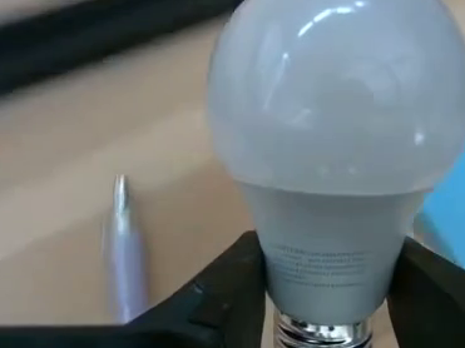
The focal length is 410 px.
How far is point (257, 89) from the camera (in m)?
0.069
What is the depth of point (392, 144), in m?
0.070
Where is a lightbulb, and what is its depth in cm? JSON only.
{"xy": [344, 79], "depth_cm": 6.6}
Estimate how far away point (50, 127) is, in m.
0.141
